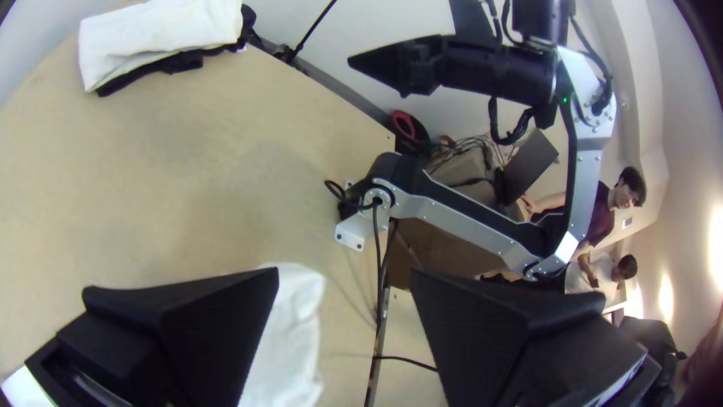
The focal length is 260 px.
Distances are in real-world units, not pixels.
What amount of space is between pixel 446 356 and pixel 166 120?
1.310 ft

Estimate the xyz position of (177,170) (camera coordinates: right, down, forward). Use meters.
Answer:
(-0.214, -0.049, 0.284)

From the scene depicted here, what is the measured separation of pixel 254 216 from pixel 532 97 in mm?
347

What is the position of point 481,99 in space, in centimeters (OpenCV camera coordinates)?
(110.6, -87.5, 173.7)

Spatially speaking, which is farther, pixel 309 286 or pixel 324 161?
pixel 324 161

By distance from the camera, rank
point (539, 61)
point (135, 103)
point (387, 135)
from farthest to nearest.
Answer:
point (387, 135), point (135, 103), point (539, 61)

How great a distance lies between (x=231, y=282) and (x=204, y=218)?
25.1 centimetres

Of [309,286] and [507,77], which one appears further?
[309,286]

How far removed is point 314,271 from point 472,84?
0.986 ft

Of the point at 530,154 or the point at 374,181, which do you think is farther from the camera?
the point at 530,154

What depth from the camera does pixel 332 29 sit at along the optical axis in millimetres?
1499

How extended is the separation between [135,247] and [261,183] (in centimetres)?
19.4

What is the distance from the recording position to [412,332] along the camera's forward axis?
415mm

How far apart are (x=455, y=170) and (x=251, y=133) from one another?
28.76 inches

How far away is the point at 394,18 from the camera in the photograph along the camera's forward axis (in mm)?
1342

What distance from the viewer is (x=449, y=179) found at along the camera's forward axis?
2.855 ft

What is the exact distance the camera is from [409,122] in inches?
80.22

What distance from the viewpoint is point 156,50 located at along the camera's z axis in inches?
9.97

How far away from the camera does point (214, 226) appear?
0.293 m

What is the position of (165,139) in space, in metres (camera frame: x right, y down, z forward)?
(-0.241, -0.094, 0.284)

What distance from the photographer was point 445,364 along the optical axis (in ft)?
0.246

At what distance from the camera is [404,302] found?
43.0 centimetres

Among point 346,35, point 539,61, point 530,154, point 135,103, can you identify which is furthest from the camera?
point 346,35
